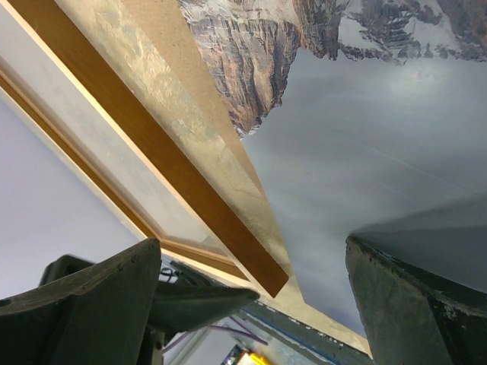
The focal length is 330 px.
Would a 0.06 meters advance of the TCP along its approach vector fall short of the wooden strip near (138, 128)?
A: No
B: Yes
B
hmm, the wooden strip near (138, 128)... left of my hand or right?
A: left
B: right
A
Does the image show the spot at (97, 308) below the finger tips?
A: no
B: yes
B
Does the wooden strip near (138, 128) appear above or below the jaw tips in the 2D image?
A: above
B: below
A
